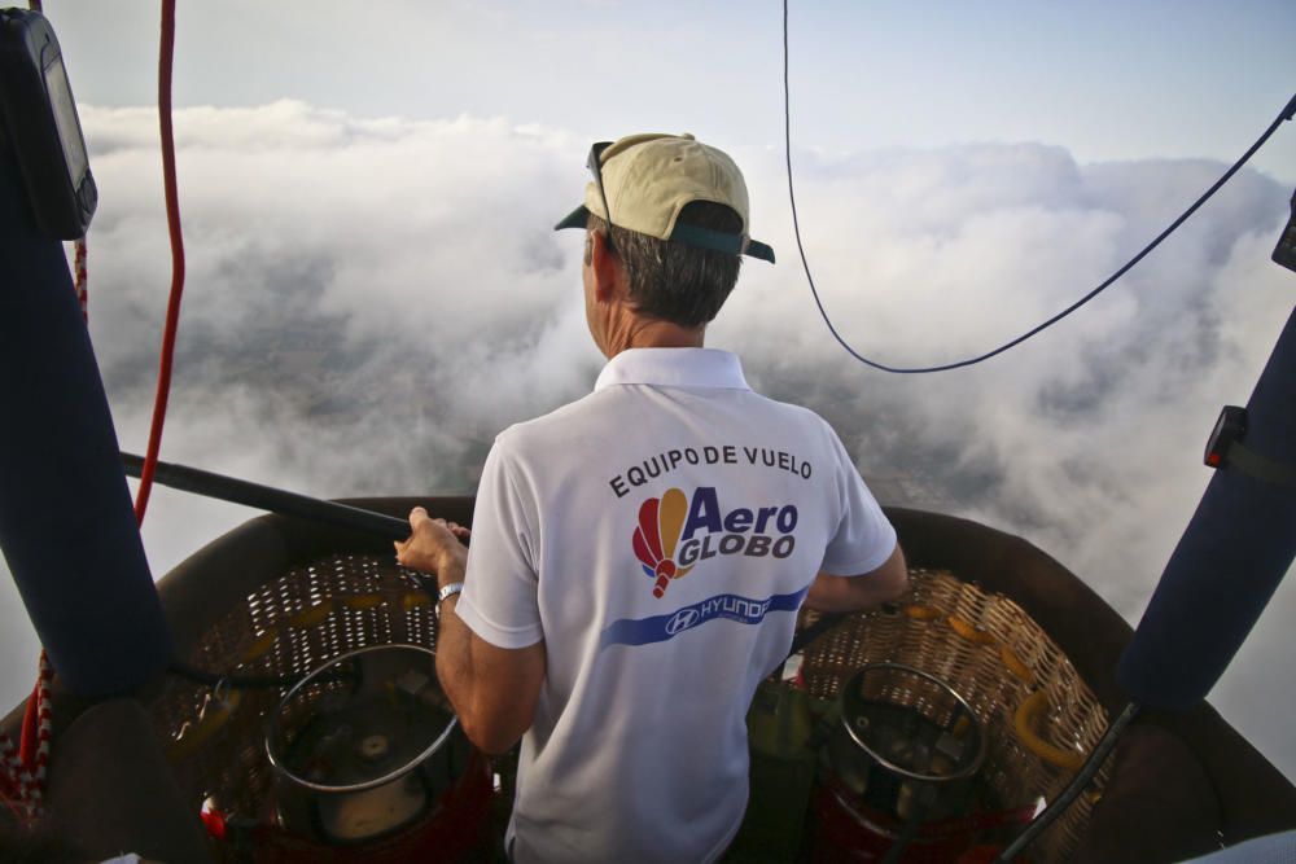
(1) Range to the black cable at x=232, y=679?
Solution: 120.2 cm
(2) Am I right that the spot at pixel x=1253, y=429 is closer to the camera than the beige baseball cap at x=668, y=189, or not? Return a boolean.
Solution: False
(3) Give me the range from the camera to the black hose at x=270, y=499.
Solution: 111.7 cm
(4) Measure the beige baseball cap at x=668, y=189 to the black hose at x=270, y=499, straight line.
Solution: 72.9 cm
